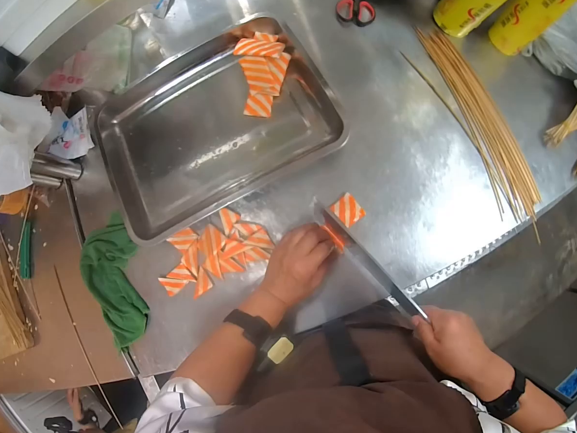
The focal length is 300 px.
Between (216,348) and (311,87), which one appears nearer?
(216,348)

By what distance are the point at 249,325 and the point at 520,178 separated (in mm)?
552

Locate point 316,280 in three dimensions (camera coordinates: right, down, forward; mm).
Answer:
(40, 93, 428)

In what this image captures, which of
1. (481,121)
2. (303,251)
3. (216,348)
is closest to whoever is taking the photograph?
(216,348)

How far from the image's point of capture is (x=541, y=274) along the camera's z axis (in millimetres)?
1203

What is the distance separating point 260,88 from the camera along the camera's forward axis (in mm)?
451

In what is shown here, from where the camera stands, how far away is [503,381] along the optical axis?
243 mm

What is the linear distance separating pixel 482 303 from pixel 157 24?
67.06 inches

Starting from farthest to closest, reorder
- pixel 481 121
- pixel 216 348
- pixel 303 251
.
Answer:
pixel 481 121 > pixel 303 251 > pixel 216 348

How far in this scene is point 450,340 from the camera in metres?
0.289

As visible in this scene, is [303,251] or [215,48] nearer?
[303,251]

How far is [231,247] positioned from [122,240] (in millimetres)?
204

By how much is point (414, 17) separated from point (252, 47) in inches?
20.27

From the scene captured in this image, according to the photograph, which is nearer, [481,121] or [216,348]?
[216,348]

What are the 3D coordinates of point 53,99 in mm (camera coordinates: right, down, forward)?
(-460, -230, 416)

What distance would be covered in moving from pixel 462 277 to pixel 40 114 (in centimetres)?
154.7

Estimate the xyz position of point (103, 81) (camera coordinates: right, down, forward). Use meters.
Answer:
(-0.361, -0.266, 0.460)

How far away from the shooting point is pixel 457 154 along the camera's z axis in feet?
1.499

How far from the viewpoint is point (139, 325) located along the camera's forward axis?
1.561 feet

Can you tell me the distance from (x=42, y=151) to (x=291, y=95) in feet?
1.559

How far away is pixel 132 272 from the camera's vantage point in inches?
18.92

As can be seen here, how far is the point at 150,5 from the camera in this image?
47.4cm

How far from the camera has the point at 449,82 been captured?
18.07 inches
